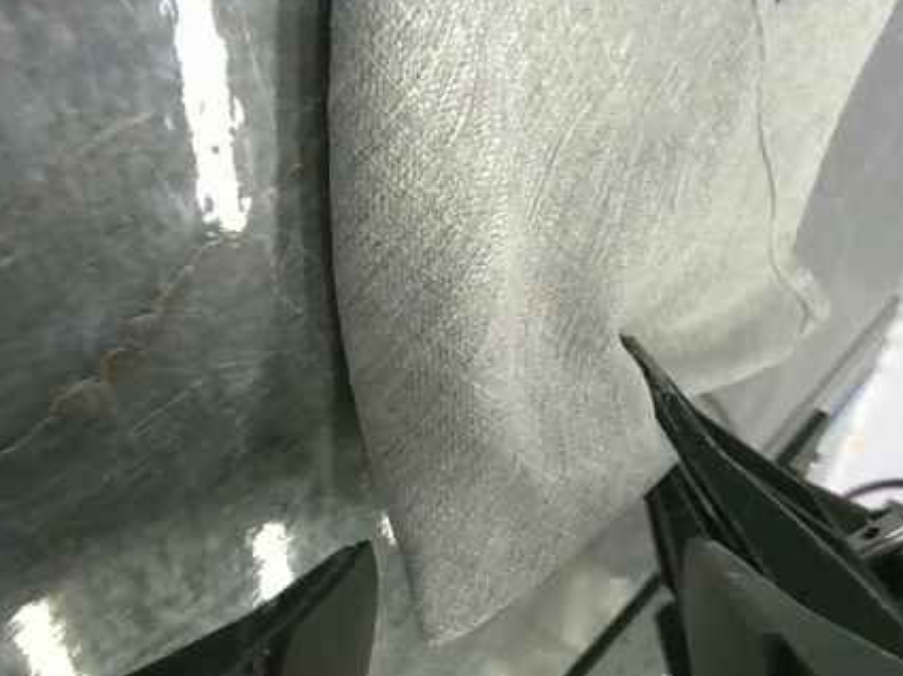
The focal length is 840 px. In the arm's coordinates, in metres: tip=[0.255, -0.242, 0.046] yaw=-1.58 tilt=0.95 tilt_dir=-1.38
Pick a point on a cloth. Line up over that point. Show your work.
Cloth: pixel (583, 132)
Going straight down, the gripper lands at: (408, 495)
Offset right in the picture ≈ 0.072 m
Offset up in the picture ≈ 0.048 m
Picture right, in the arm's axes = (cos(yaw), sin(yaw)) = (cos(-1.58), sin(-1.58)) = (-0.009, -1.000)
Picture up, in the arm's axes = (-sin(yaw), cos(yaw)) = (1.000, -0.009)
Move = offset right × picture right + offset up × picture up = 0.072 × (-0.009, -1.000) + 0.048 × (1.000, -0.009) = (0.047, -0.072) m
New position = tip + move = (0.255, -0.242) + (0.047, -0.072) = (0.302, -0.314) m
Distance to move = √(0.047² + (-0.072)²) = 0.086 m
Lined up before moving (within 0.02 m)? 0.086 ≥ 0.02, so no
